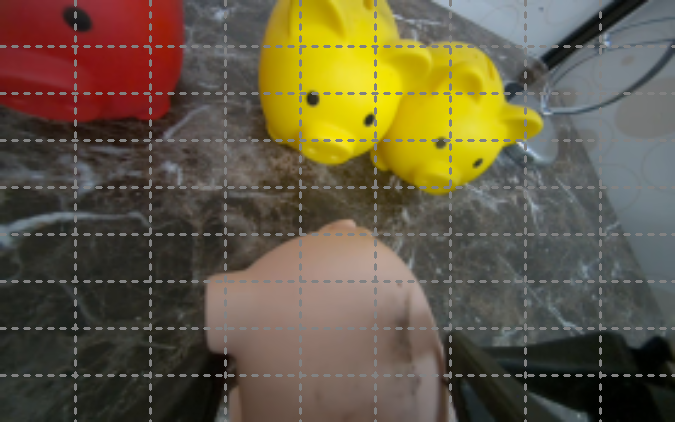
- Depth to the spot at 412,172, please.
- It's about 19.3 cm away.
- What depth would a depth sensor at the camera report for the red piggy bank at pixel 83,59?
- It's 9.7 cm away.
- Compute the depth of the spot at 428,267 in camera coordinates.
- About 22.6 cm.
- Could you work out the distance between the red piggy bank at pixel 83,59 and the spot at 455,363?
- I get 18.6 cm.
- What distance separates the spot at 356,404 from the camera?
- It's about 7.7 cm away.
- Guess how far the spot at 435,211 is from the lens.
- 25.4 cm, roughly.
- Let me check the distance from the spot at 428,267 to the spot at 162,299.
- roughly 21.0 cm
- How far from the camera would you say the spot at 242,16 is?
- Looks like 22.6 cm.
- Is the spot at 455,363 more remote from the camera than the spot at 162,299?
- no
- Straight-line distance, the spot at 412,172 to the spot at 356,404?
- About 15.6 cm.
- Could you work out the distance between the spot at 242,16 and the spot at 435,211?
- Estimated: 26.5 cm.
